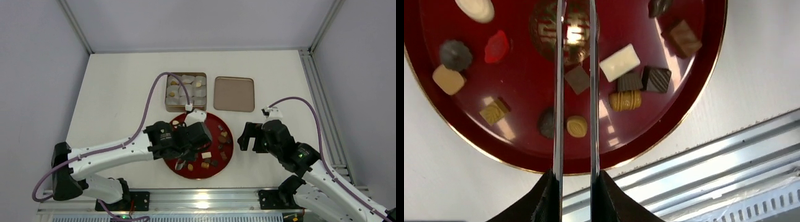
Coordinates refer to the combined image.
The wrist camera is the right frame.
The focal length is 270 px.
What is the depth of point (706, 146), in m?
0.315
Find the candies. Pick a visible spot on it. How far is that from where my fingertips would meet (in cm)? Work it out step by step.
Where the fingertips would meet: pixel (575, 179), depth: about 14.9 cm
Candies: pixel (619, 61), depth: about 26.2 cm
Ahead = object depth - fingertip depth = 26.2 - 14.9 = 11.3 cm
Right of the fingertips: about 4.1 cm
Down from the fingertips: about -10.1 cm
Straight-line distance = sqrt(ahead^2 + right^2 + down^2) = sqrt(11.3^2 + 4.1^2 + (-10.1)^2) = 15.7 cm
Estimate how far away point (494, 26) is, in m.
0.264
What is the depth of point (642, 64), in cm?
27.8
